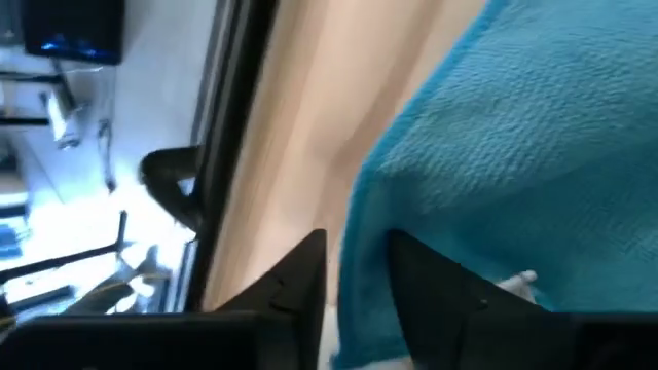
distance camera to the spot at pixel (404,15):
14.8 centimetres
distance camera to the spot at pixel (221,199):
25.0 centimetres
distance camera to the spot at pixel (320,226):
19.6 centimetres
distance camera to the spot at pixel (3,202):
303.3 centimetres
distance camera to the spot at pixel (422,224):
10.9 centimetres
distance camera to the spot at pixel (621,134):
9.7 centimetres
depth of the spot at pixel (157,120):
208.4 centimetres
